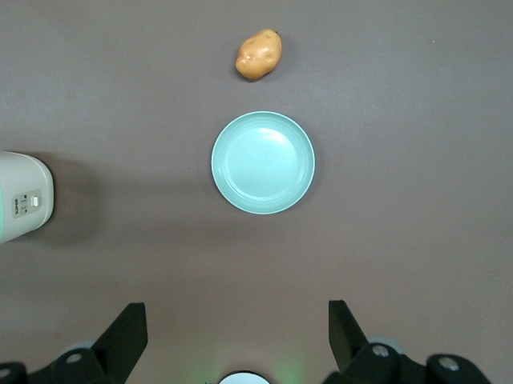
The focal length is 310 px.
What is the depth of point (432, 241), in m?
0.631
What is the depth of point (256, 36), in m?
0.532
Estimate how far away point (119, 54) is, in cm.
58.8
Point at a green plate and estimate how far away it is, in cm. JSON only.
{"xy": [264, 162], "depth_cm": 60.6}
